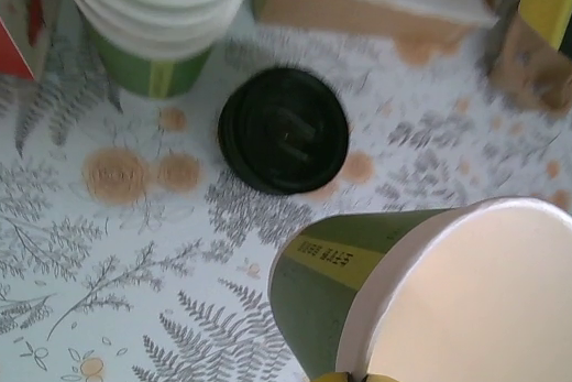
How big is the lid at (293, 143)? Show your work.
True size: about 9.2 cm
Endpoints: (244, 82), (325, 184)
Size in the image = sqrt((325 - 244)^2 + (184 - 82)^2) = 130 px
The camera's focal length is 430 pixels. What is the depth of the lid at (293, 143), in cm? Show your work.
Distance from the camera = focal length * true size / size in the image = 430 * 9.2 / 130 = 30.4 cm
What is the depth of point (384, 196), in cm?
38.8
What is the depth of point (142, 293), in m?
0.298
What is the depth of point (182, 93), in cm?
30.7
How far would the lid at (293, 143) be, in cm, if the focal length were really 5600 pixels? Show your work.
Distance from the camera = focal length * true size / size in the image = 5600 * 9.2 / 130 = 396.3 cm
